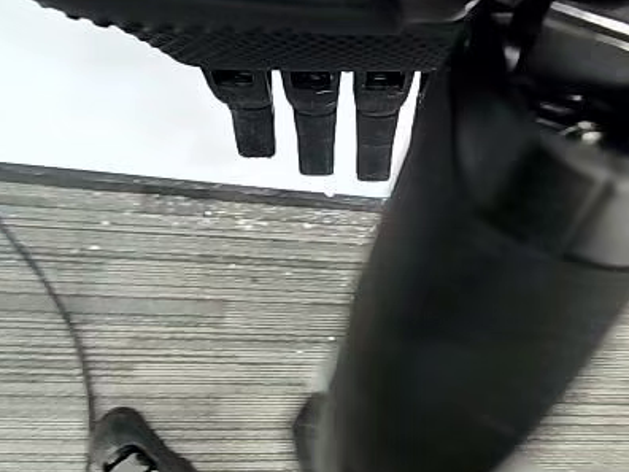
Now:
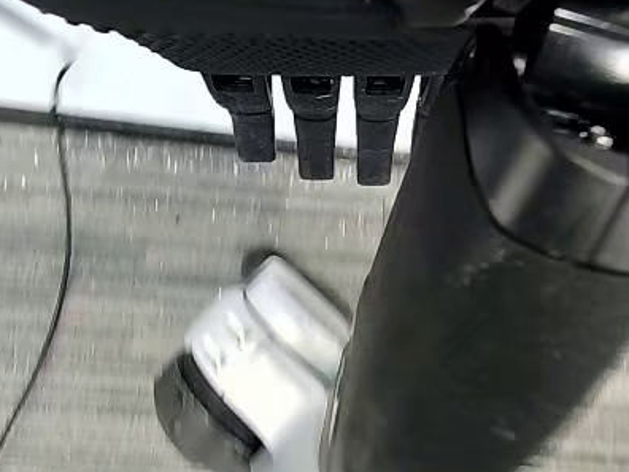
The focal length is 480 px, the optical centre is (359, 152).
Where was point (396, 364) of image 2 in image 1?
on the gripper
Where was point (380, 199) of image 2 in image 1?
hidden
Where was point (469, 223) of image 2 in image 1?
on the gripper
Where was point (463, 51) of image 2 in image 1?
on the gripper
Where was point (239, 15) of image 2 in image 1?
on the gripper
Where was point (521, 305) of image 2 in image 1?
on the gripper
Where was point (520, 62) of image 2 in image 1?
on the gripper
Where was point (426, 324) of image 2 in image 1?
on the gripper
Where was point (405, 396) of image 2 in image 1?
on the gripper
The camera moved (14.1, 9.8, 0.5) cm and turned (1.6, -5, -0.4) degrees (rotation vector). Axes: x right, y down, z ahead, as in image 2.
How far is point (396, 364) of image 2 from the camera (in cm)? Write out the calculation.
Same point in image 1: it moves with the camera, so can't triangulate
Depth ≈ 7.4 cm
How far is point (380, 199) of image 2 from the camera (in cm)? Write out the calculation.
Same point in image 1: hidden, so can't triangulate
Depth ≈ 64.0 cm
